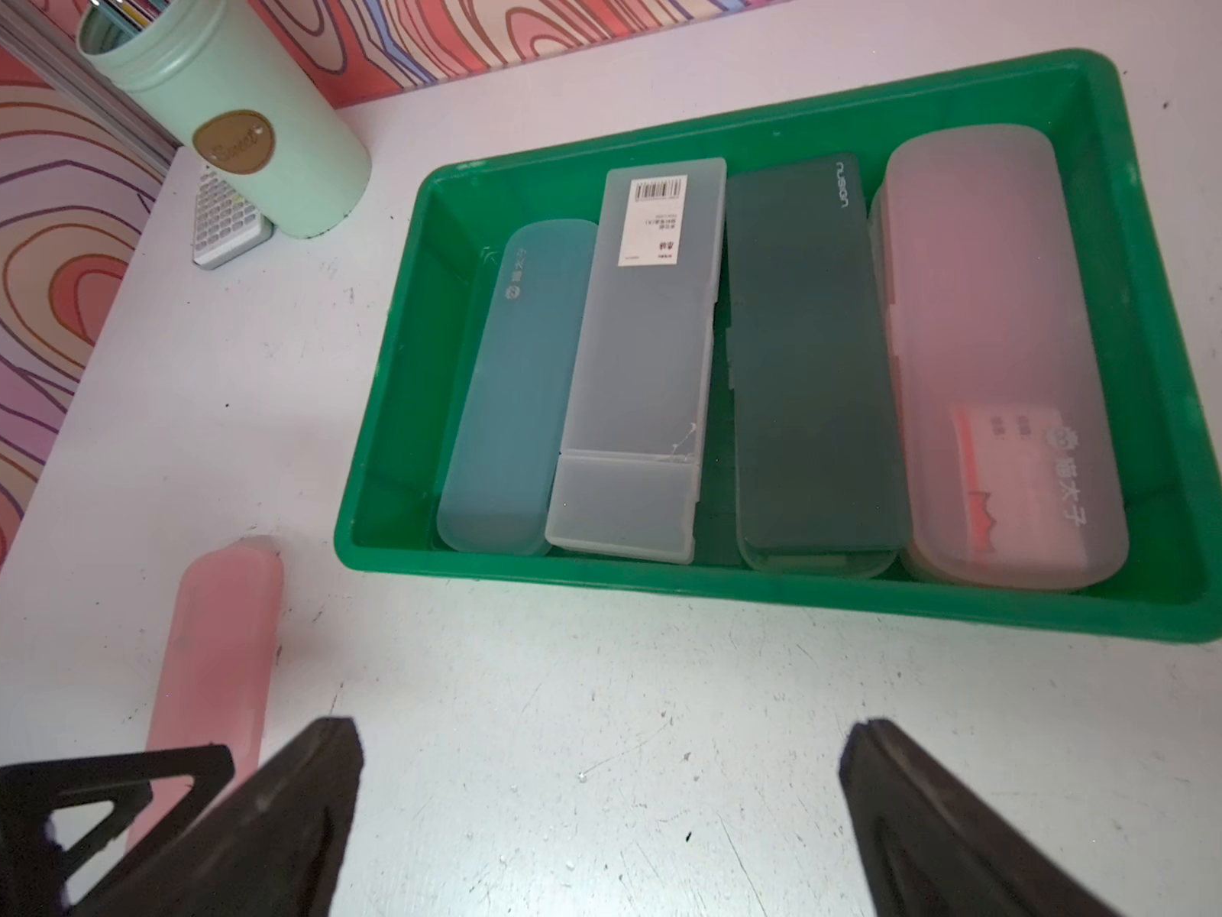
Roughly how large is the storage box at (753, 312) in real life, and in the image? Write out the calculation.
Actual size ≈ 38.4 cm
Edges: (397, 281), (1184, 350)
Apparent size = √((1184 - 397)² + (350 - 281)²) = 790 px
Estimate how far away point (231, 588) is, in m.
0.34
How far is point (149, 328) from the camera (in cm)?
48.1
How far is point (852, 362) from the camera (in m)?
0.25
